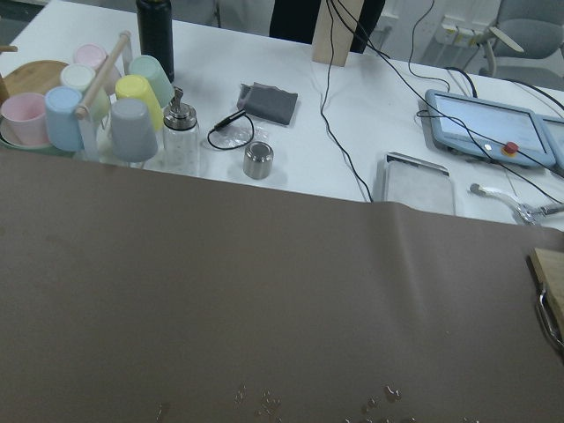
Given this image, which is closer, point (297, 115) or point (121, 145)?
point (121, 145)

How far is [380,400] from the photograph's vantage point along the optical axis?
475 millimetres

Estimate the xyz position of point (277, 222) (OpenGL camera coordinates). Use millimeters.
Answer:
(-8, -13, -619)

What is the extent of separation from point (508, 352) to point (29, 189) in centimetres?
69.6

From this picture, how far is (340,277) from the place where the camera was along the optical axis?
576 mm

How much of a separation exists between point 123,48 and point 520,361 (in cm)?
79.7

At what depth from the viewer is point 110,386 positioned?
43.8 cm

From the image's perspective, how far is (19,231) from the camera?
53.9 centimetres

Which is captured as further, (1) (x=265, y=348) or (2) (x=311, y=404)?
(1) (x=265, y=348)

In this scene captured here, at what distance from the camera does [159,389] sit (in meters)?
0.444

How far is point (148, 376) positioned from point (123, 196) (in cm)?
26.8

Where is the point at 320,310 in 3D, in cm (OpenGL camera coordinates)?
(5.0, -12.7, -53.7)

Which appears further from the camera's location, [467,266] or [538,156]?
[538,156]

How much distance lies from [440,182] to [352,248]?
1.115 ft

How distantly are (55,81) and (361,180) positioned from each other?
2.274 feet

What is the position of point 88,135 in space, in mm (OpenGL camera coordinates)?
(-304, 123, -641)

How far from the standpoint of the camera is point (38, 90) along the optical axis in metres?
0.861

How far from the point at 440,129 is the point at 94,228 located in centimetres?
79.0

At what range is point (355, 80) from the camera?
43.73 inches

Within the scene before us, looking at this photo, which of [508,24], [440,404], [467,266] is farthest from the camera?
[508,24]

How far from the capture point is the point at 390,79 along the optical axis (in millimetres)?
1144

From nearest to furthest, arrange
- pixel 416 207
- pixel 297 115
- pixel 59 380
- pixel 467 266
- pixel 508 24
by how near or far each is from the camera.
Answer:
pixel 59 380
pixel 467 266
pixel 416 207
pixel 297 115
pixel 508 24

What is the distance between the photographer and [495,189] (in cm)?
90.5
